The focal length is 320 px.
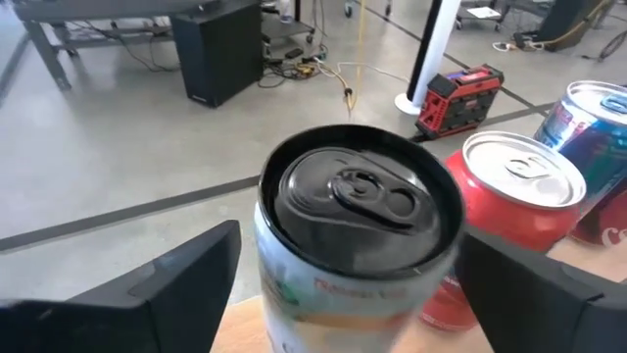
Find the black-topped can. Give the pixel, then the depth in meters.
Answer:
(358,212), 0.092 meters

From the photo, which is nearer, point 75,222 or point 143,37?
point 75,222

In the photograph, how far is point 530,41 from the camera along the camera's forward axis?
3.357 meters

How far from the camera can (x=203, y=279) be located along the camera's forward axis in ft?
0.256

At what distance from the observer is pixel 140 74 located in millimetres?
2564

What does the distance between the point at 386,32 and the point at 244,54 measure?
1.956 meters

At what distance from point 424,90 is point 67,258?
2.271 metres

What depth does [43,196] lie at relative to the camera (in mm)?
1566

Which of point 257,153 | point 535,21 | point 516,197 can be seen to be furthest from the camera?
point 535,21

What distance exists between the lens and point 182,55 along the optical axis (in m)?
2.081

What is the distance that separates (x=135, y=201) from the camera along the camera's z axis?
61.94 inches

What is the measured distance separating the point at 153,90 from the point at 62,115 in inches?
23.54

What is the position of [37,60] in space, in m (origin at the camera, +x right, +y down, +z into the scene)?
(-2.337, -1.000, 2.633)

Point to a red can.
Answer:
[509, 186]

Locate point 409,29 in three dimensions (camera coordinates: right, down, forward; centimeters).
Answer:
(108.1, -174.4, 367.5)

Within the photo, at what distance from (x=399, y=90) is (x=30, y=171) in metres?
2.510

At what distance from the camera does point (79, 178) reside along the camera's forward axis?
5.485ft

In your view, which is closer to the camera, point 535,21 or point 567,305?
point 567,305

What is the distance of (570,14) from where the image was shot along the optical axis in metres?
3.153
